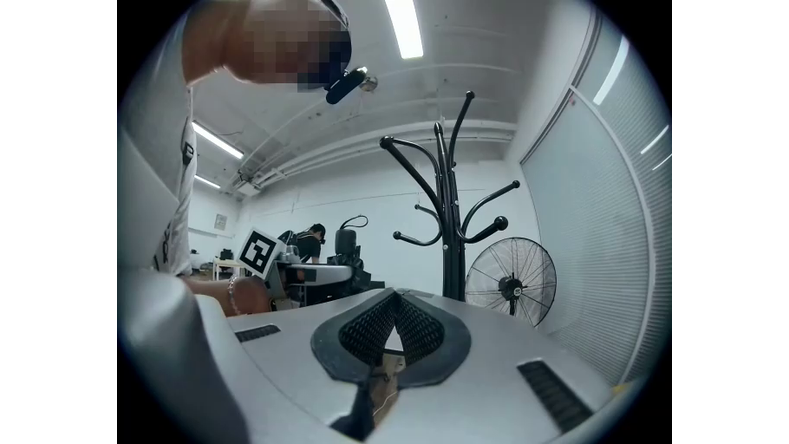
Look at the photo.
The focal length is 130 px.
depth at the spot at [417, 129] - 1.36 m
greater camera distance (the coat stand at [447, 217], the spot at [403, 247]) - the spot at [403, 247]
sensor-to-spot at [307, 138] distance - 1.95 m
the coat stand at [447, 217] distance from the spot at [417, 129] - 1.54 m
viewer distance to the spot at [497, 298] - 0.76 m
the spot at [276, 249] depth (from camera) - 0.16 m
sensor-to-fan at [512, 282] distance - 0.71 m
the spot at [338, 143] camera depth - 1.56 m
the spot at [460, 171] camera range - 1.69 m
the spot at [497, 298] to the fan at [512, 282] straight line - 0.17 m
